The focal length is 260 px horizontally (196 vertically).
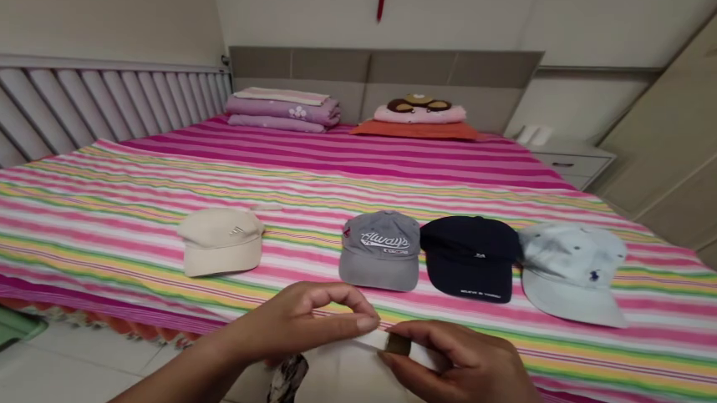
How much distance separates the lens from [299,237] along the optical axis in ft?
2.003

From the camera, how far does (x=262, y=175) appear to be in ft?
3.128

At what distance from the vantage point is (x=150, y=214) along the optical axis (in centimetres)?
62.4

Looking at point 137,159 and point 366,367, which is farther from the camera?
point 137,159

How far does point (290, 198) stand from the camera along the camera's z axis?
790mm

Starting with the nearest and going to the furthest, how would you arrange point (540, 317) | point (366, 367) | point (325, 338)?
point (325, 338) → point (366, 367) → point (540, 317)

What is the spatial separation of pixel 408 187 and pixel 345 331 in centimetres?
84.4

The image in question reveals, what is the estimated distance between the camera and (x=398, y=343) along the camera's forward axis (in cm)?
18.8

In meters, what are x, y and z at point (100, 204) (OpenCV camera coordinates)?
(-0.720, 0.003, 0.644)

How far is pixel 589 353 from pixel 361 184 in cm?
74.8

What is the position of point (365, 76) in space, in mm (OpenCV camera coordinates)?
(25, -1086, 2019)

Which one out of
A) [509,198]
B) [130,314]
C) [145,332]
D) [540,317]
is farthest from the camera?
[509,198]

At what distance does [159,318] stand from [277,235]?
402 mm

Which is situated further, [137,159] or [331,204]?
[137,159]

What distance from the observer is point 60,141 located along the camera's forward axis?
97.6cm

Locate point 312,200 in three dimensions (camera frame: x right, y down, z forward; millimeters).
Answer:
(-140, -1, 792)

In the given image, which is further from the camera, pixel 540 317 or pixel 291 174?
pixel 291 174

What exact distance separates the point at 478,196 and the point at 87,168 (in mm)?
1378

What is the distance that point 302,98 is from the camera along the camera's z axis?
5.704 ft

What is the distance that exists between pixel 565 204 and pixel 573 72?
149.6cm

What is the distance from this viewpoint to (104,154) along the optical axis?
3.293ft

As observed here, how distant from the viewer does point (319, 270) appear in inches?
19.92

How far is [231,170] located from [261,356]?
97.4 centimetres
